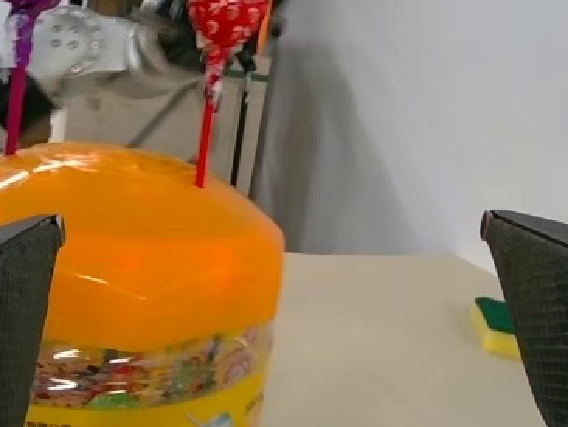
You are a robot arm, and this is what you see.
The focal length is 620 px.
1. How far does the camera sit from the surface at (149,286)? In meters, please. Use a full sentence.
The range from the camera to the surface at (149,286) is 0.181 meters.
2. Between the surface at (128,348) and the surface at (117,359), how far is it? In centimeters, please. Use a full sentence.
The estimated distance from the surface at (128,348) to the surface at (117,359) is 0.5 centimeters.
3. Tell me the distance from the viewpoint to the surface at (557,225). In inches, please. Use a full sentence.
In camera coordinates, the surface at (557,225) has a depth of 3.5 inches.
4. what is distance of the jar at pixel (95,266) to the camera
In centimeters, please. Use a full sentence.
In this image, the depth of the jar at pixel (95,266) is roughly 17.8 centimeters.
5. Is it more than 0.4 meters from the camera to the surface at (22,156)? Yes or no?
no
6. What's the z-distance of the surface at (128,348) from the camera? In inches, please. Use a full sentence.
In this image, the depth of the surface at (128,348) is roughly 7.1 inches.
